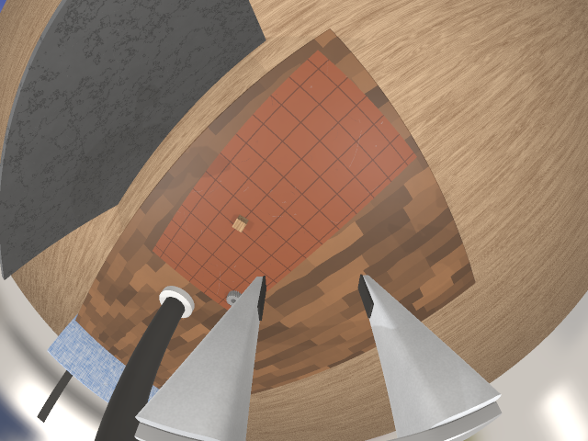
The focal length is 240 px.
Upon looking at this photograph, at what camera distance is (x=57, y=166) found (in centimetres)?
44.3

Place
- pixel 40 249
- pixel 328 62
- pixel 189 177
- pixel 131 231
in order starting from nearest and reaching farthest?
pixel 328 62 < pixel 189 177 < pixel 131 231 < pixel 40 249

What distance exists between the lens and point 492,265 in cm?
131.2

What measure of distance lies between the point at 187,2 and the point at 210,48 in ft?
0.989

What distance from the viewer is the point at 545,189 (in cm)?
106.2

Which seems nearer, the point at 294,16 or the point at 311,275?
the point at 311,275

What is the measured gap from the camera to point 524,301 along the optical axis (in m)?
1.491

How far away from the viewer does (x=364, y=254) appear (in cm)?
44.0

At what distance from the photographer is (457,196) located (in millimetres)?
1133

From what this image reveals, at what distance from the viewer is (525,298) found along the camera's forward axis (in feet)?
4.827

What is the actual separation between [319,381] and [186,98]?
93.14 inches

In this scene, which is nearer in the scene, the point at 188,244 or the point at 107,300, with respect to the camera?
the point at 188,244

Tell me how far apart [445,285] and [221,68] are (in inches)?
45.03

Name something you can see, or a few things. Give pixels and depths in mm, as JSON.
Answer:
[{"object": "block", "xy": [240, 223], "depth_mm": 401}, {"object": "gear", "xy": [232, 297], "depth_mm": 469}]

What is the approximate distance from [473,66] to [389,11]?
56.2 centimetres

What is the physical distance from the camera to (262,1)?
2.583 feet

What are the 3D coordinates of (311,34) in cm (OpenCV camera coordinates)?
(8.4, -87.2, 86.1)

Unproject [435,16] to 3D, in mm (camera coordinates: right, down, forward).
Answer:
(757, -1086, 752)
